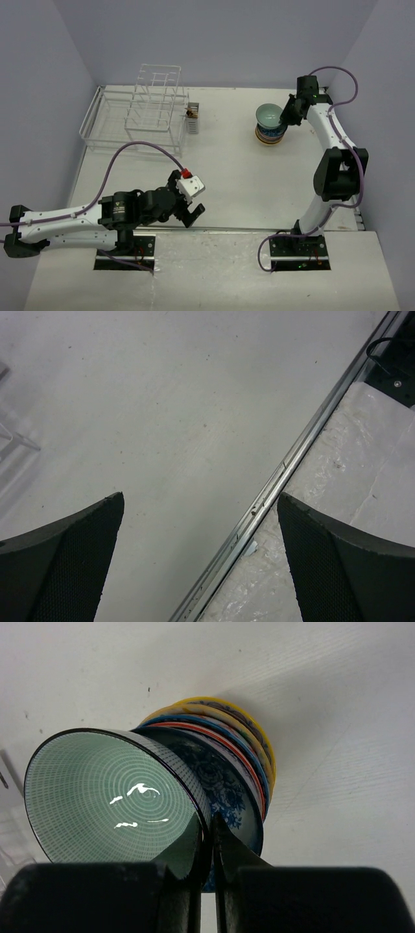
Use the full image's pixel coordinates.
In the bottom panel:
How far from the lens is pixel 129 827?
0.580 feet

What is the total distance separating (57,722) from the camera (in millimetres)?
327

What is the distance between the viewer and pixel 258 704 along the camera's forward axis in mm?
249

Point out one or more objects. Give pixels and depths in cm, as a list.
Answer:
- pale green bowl (113,796): 17.3 cm

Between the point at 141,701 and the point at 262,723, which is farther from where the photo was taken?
the point at 141,701

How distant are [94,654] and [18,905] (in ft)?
1.010

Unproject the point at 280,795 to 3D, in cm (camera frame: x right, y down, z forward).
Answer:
(7.6, 1.8, 27.1)

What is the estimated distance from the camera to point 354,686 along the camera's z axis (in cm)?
22.1

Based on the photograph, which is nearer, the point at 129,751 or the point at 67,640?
the point at 129,751

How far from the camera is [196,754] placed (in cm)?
14.3

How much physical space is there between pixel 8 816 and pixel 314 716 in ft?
1.534

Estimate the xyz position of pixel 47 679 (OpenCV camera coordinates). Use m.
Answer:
(-0.190, -0.116, 0.311)

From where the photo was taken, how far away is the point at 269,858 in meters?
0.299

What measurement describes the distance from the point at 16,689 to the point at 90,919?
1.300ft

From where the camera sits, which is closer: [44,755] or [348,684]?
[44,755]

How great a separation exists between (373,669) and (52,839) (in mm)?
268

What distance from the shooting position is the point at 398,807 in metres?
0.240

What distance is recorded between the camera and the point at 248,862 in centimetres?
8.0
